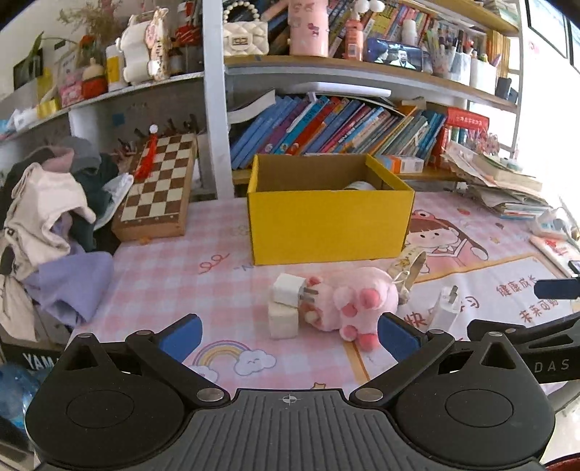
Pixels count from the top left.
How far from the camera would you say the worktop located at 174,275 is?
15.1 inches

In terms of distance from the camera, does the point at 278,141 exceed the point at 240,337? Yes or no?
Yes

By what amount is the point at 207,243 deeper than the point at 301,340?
6.5 inches

